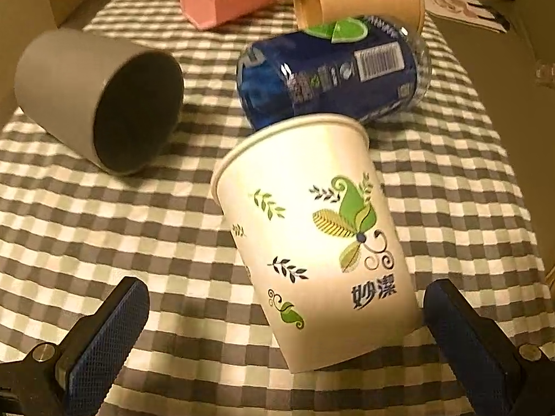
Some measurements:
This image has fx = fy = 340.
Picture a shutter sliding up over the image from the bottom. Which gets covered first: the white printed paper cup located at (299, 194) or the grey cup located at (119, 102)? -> The white printed paper cup
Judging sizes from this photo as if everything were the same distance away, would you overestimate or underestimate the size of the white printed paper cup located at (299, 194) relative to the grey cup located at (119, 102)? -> Overestimate
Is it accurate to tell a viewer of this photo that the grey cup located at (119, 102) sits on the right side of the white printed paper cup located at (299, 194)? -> No
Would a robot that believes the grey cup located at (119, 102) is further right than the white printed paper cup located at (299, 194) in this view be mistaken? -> Yes
